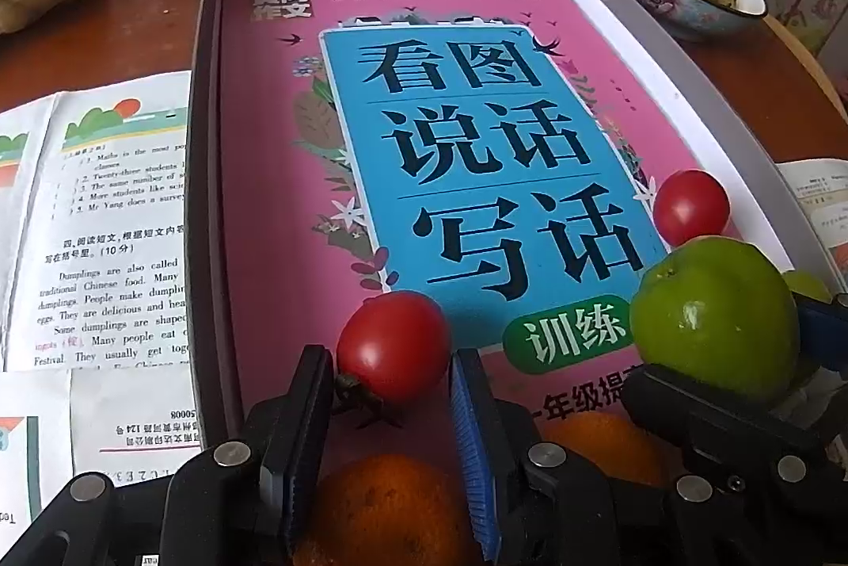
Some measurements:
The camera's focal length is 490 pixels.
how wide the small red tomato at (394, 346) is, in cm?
roughly 2.7 cm
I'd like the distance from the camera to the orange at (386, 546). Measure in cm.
It's 7.9 cm away.
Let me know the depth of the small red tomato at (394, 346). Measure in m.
Roughly 0.113 m.
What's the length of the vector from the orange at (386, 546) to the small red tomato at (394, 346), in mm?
I get 47 mm.
